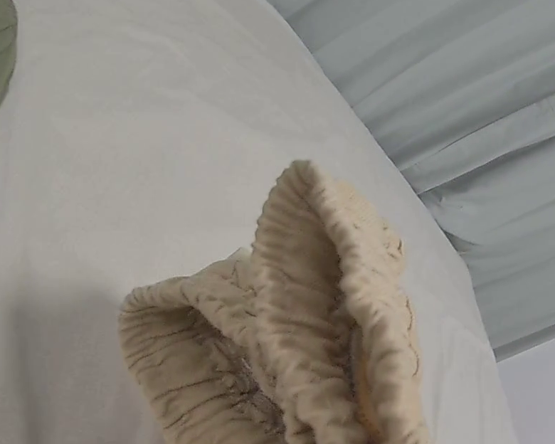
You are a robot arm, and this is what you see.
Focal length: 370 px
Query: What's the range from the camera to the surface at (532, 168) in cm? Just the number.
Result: 116.5
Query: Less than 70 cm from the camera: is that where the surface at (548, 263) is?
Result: No
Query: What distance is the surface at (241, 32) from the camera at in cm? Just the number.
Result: 67.9
